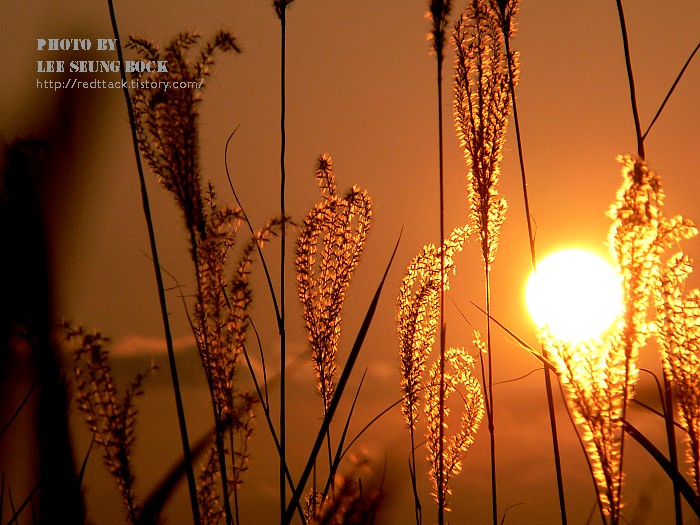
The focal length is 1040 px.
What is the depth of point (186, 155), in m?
0.92
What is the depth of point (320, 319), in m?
1.21
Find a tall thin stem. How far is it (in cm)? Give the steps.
Position in the image: (283, 265)
Edge pixels: (283, 1), (283, 513)
Span in the image = 513 − 1 = 512 px
Physical span ≈ 54.8 cm
Depth = focal length × physical span / span in the image = 1040 × 54.8 / 512 = 111.3 cm
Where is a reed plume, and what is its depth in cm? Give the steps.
Position in the image: (622, 345)
Edge pixels: (604, 519), (643, 162)
Span in the image = √((643 − 604)² + (519 − 162)²) = 359 px
Physical span ≈ 31.0 cm
Depth = focal length × physical span / span in the image = 1040 × 31.0 / 359 = 89.8 cm
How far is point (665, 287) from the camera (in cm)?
103.4
